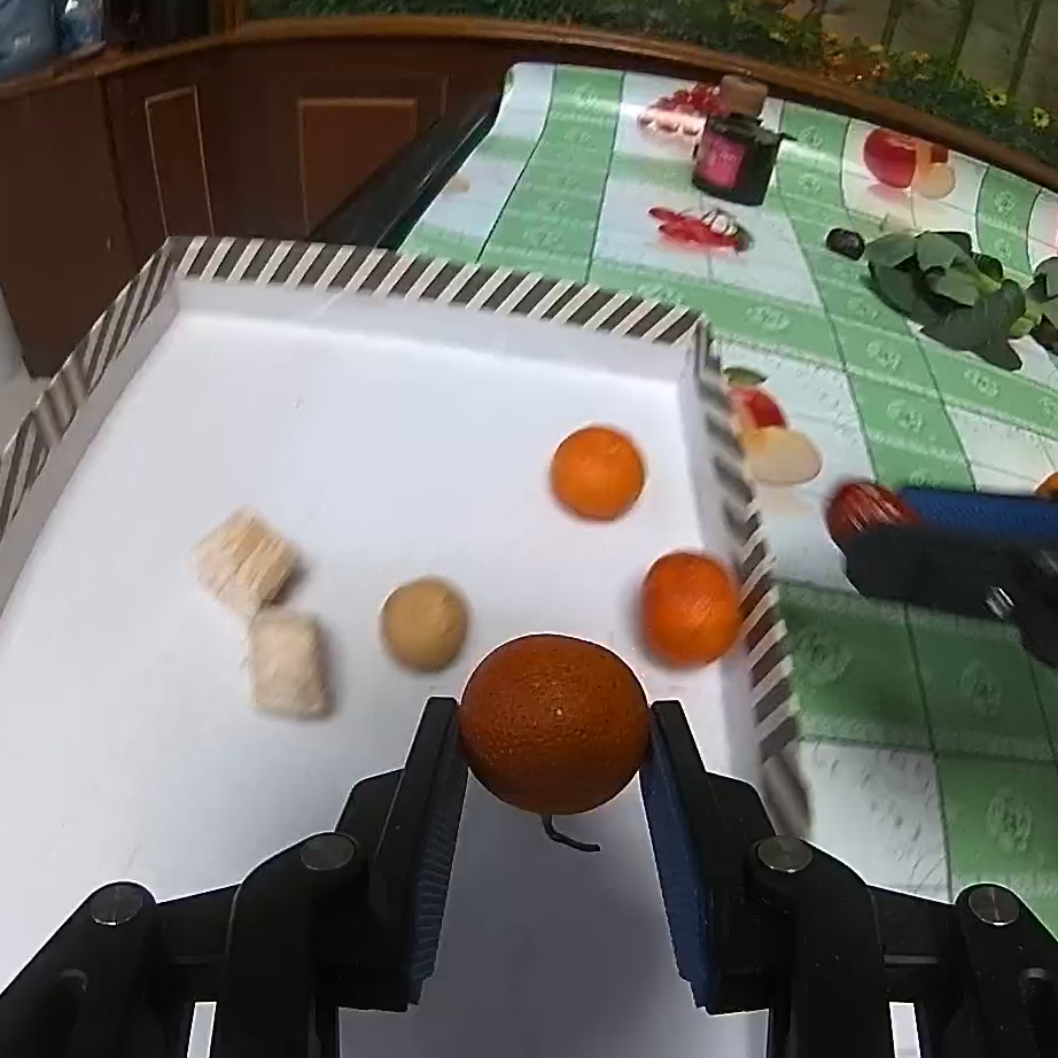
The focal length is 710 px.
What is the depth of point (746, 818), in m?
0.086
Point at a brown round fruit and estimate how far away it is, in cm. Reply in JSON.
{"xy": [425, 623], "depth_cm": 17.6}
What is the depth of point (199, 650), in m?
0.177
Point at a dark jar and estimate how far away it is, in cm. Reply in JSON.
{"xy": [732, 150], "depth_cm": 42.2}
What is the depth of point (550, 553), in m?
0.221
